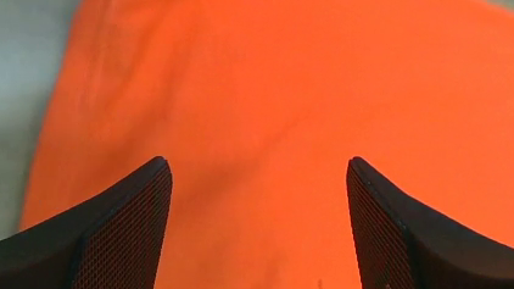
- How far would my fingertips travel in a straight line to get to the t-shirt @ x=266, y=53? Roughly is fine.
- roughly 14 centimetres
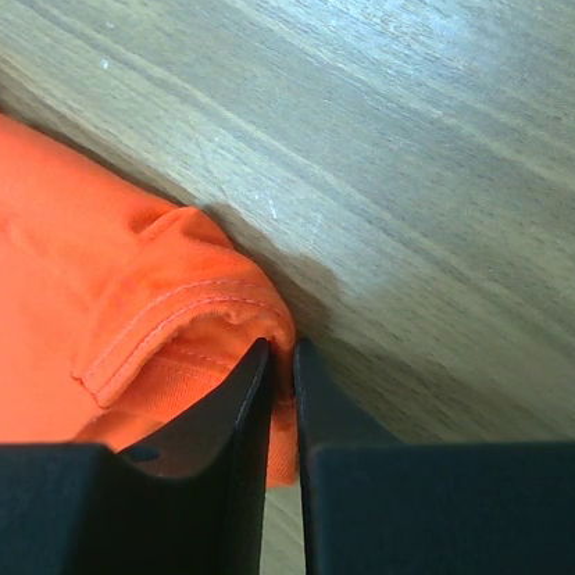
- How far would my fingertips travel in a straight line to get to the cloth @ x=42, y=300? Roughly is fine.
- roughly 9 centimetres
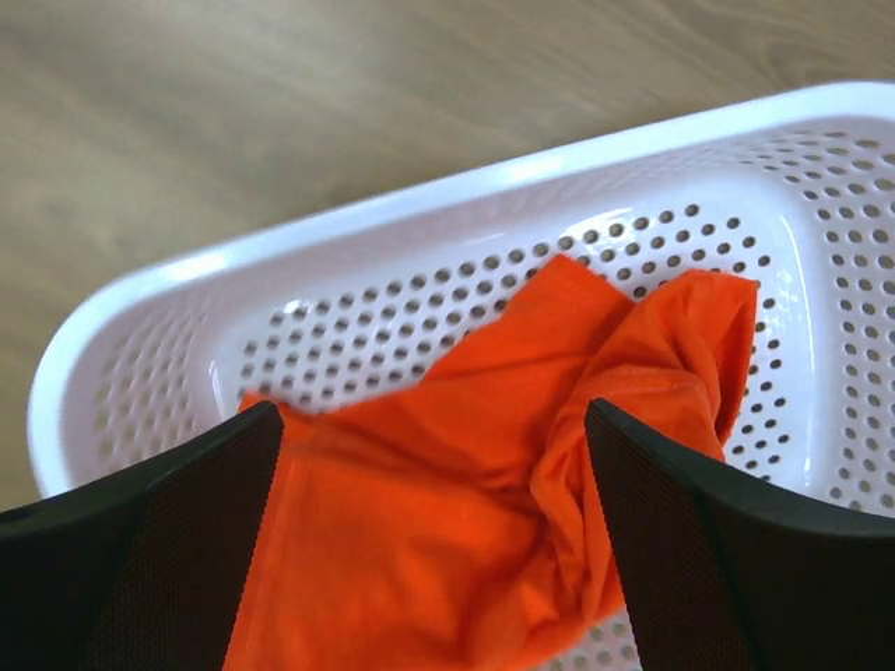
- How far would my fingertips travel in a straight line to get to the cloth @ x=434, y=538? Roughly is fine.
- roughly 11 centimetres
